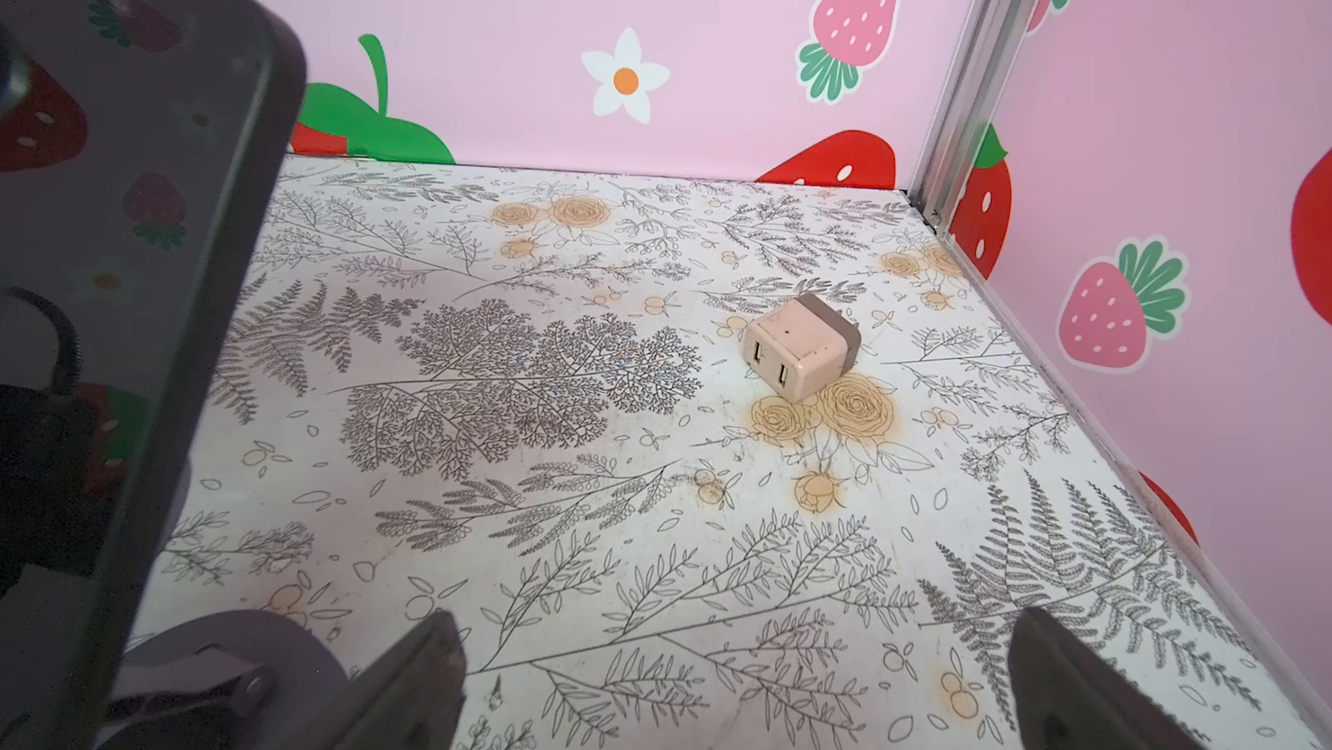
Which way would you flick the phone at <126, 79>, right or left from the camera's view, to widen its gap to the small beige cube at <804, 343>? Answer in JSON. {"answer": "left"}
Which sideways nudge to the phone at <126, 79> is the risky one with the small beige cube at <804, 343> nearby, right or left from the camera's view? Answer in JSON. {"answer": "right"}
